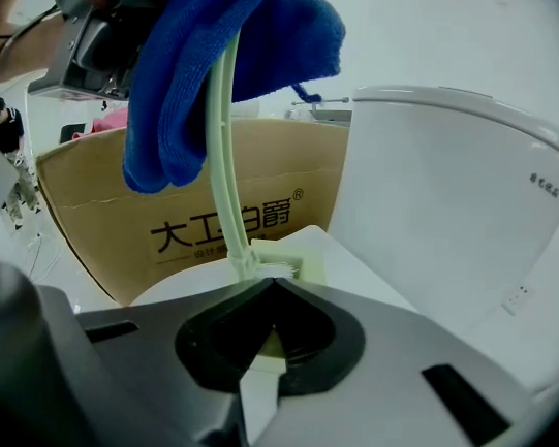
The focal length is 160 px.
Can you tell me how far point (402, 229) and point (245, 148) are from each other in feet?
1.06

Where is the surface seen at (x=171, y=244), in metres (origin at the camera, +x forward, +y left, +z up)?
(0.304, 0.240, -0.052)

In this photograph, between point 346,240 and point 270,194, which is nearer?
point 346,240

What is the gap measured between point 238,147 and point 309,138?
177 millimetres

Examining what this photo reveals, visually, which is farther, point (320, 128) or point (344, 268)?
point (320, 128)

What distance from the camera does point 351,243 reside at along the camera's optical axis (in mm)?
324

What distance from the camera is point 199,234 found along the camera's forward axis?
327 mm

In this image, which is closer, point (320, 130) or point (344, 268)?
point (344, 268)

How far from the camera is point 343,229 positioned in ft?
1.11

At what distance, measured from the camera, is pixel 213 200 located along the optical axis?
1.009 ft

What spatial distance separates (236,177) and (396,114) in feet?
1.03

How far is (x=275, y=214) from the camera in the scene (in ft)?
1.38

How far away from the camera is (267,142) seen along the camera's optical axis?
0.30 metres

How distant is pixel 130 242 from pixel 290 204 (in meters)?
0.40

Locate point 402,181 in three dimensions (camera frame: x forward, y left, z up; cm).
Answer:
(19.9, -19.0, 5.9)

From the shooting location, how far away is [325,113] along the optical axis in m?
0.50

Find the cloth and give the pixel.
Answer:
[217, 56]

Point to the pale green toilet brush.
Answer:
(220, 139)

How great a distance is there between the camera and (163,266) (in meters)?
0.32
